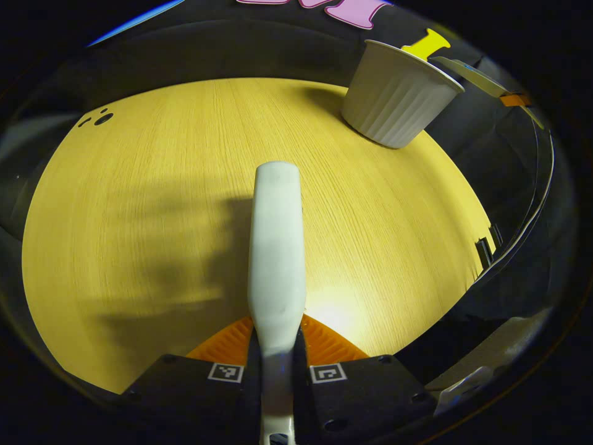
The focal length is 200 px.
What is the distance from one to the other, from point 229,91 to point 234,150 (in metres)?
0.196

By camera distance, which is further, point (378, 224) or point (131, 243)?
point (378, 224)

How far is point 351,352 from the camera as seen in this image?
0.082 meters

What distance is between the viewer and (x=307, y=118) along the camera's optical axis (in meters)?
0.275

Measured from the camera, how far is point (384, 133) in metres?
0.271

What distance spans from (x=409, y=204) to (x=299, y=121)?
0.213m

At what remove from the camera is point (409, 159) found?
312mm

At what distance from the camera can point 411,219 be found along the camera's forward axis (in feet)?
0.783

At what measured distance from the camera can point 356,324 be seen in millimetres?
160

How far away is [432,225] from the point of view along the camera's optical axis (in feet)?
0.818

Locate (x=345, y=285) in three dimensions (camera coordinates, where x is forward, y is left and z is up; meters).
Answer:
(0.175, -0.048, -0.067)

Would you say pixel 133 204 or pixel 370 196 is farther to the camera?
pixel 370 196

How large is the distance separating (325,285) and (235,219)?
0.355ft

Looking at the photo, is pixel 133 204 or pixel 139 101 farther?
pixel 139 101

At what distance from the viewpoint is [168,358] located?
0.182 ft

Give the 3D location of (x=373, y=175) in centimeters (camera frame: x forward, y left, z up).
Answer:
(25.2, -10.7, 7.2)

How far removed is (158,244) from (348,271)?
17.9 centimetres

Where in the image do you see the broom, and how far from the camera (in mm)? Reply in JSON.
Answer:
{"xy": [277, 247], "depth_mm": 108}
